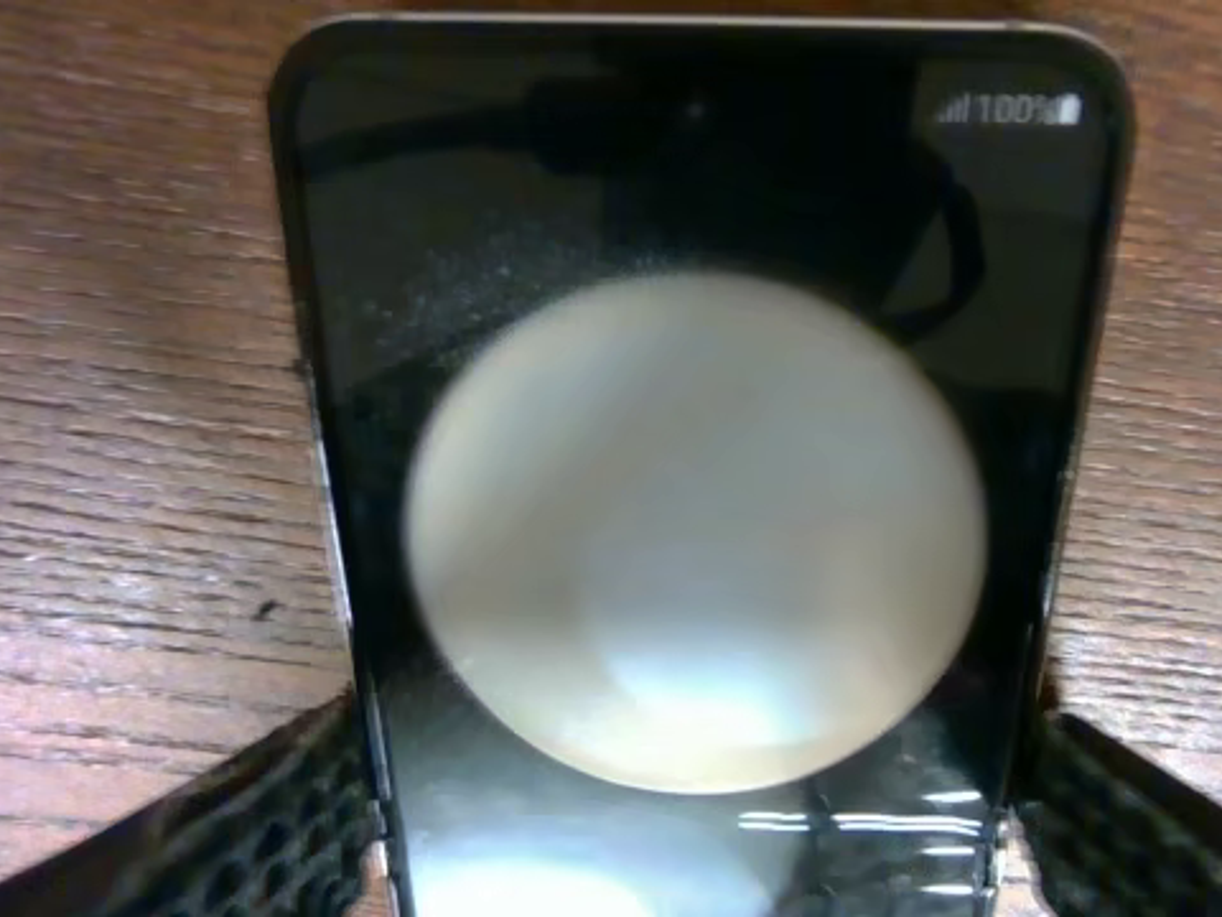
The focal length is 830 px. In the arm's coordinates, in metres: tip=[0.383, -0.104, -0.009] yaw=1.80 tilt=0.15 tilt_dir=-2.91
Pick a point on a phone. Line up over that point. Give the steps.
Phone: at (528, 156)
Where the gripper would land: (711, 753)
Error right in the picture ≈ -0.016 m
Error up in the picture ≈ 0.064 m
Picture right, in the arm's axes = (cos(yaw), sin(yaw)) = (cos(1.80), sin(1.80)) = (-0.227, 0.974)
Picture up, in the arm's axes = (-sin(yaw), cos(yaw)) = (-0.974, -0.227)
Move = error right · picture right + error up · picture up = -0.016 · (-0.227, 0.974) + 0.064 · (-0.974, -0.227) = (-0.059, -0.030) m
New position = tip + move = (0.383, -0.104) + (-0.059, -0.030) = (0.324, -0.134) m
Length of the move = √((-0.059)² + (-0.030)²) = 0.066 m
Lined up already (within 0.02 m)? 0.066 ≥ 0.02, so no
